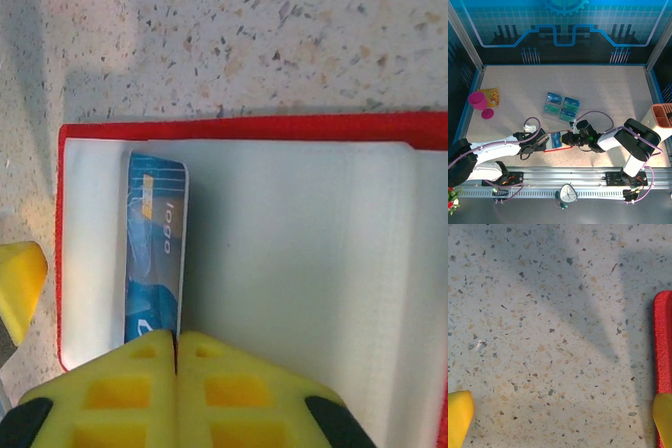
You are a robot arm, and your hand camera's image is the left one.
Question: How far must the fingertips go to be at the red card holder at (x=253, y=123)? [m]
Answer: Around 0.055 metres.

